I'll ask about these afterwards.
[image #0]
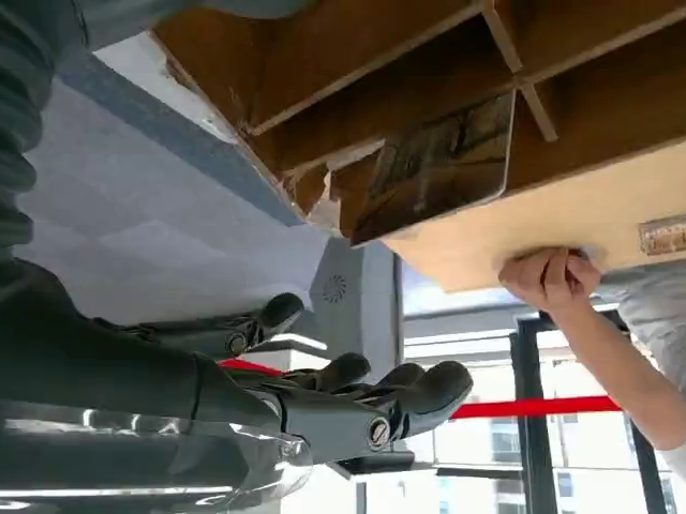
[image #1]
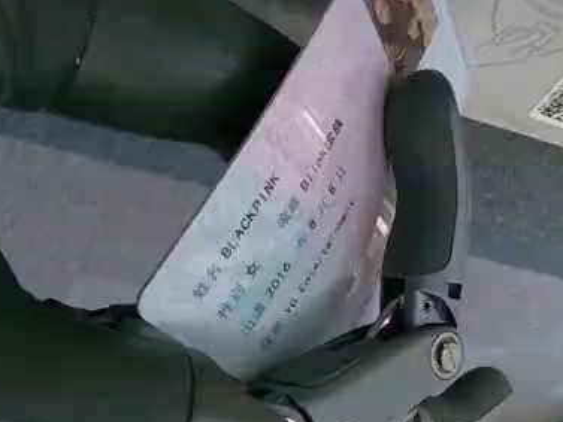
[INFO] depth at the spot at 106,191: 1.55 meters
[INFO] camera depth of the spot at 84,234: 1.67 meters
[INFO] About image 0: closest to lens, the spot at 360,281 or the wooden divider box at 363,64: the wooden divider box at 363,64
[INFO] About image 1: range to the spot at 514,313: 2.02 meters
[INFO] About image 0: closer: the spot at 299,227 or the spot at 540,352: the spot at 299,227
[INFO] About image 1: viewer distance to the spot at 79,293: 1.88 meters
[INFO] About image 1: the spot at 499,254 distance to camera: 1.70 meters
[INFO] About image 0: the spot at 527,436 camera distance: 3.11 meters
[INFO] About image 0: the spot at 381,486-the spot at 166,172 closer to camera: the spot at 166,172
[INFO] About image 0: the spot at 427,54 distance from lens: 0.17 meters
